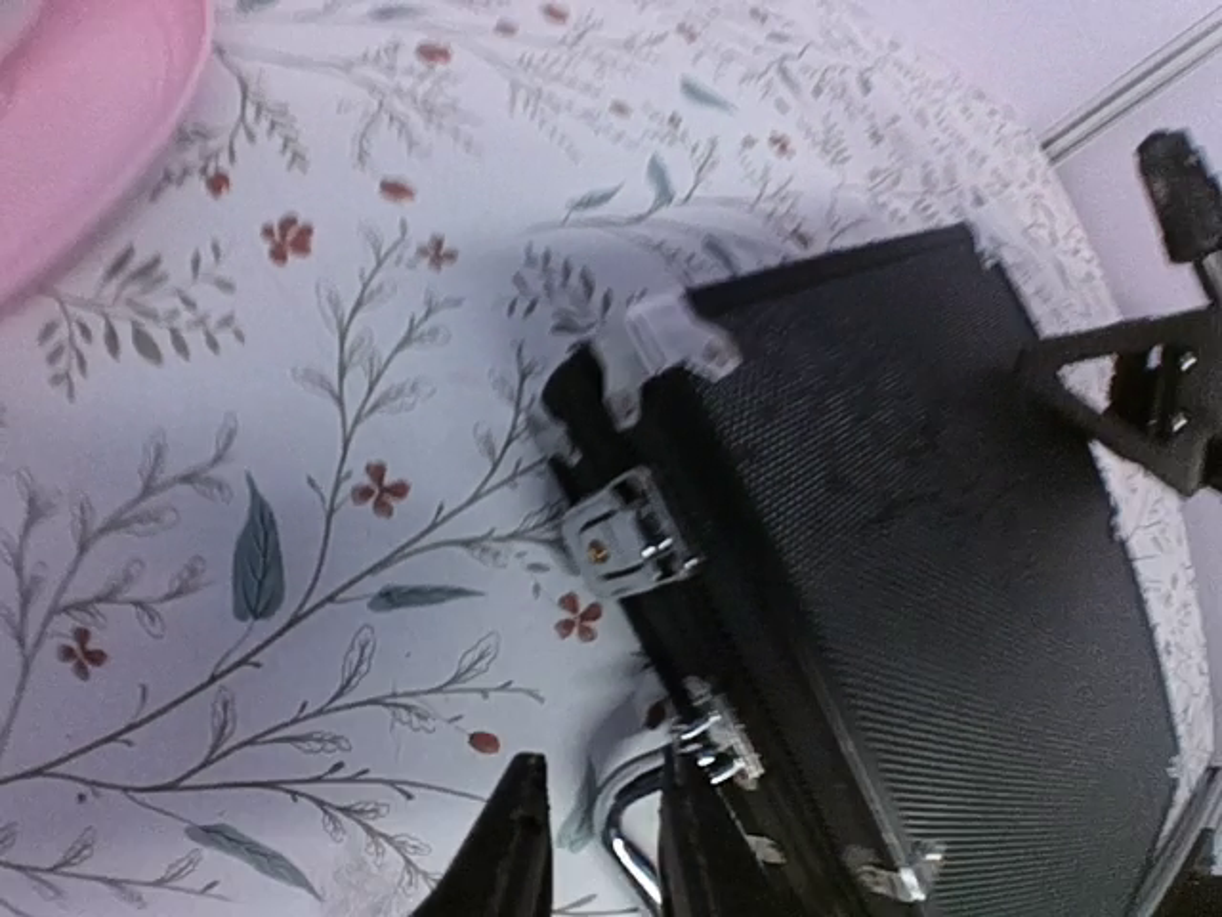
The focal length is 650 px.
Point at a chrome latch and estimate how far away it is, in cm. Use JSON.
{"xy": [625, 543], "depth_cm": 14.5}
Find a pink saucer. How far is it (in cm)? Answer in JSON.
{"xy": [100, 85], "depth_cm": 14.2}
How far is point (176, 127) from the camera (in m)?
0.158
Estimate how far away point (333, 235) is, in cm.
17.3
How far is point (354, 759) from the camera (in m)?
0.134
